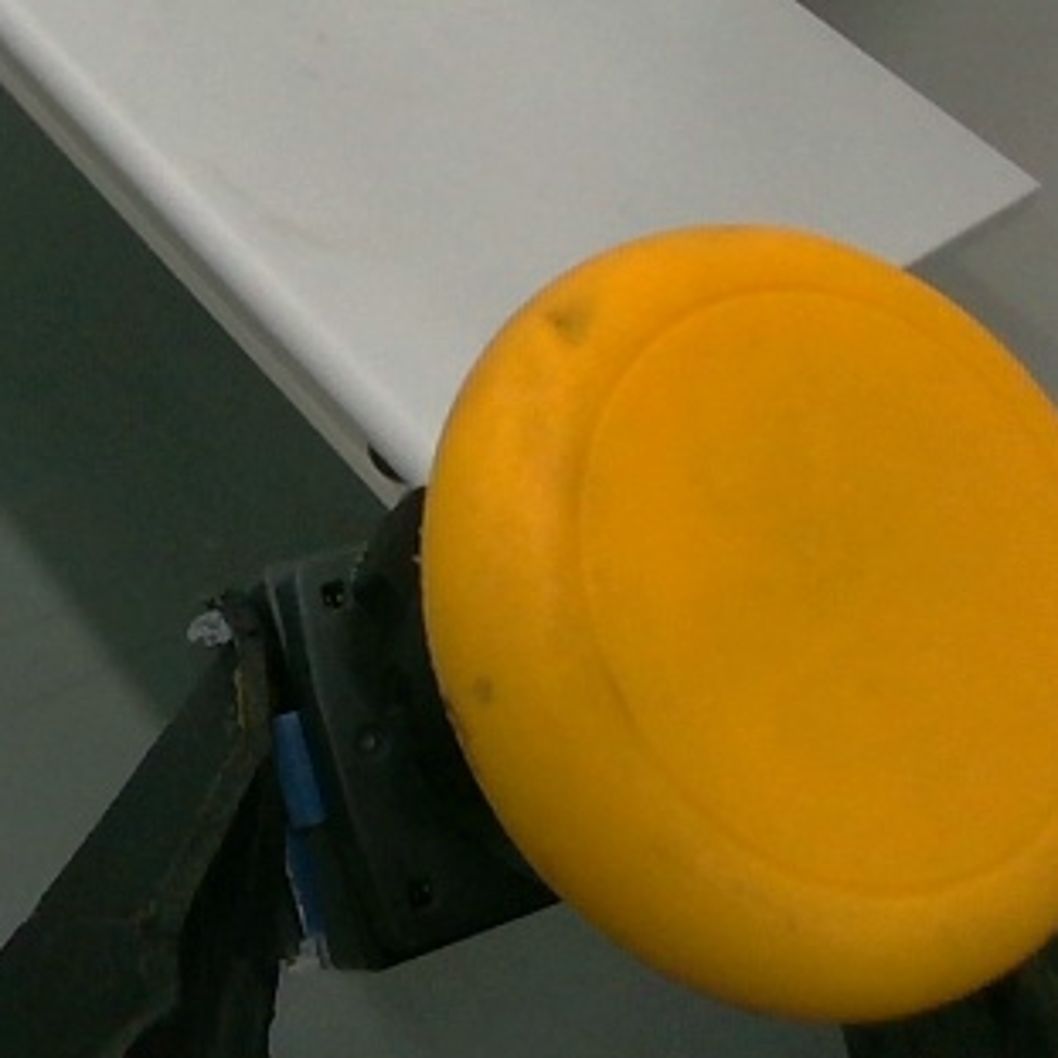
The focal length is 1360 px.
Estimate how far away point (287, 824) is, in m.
0.08
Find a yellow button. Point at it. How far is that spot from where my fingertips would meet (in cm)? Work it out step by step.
Where the fingertips would meet: pixel (535, 681), depth ≈ 10.1 cm
Yellow button: pixel (784, 620), depth ≈ 6.1 cm
Forward = object depth − fingertip depth = 6.1 − 10.1 = -4.0 cm
Right of the fingertips ≈ 0.8 cm
Down from the fingertips ≈ -1.2 cm
Distance = √(forward² + right² + down²) = √((-4.0)² + 0.8² + (-1.2)²) = 4.3 cm
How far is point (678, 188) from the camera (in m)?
0.66
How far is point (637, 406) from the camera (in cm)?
6.3
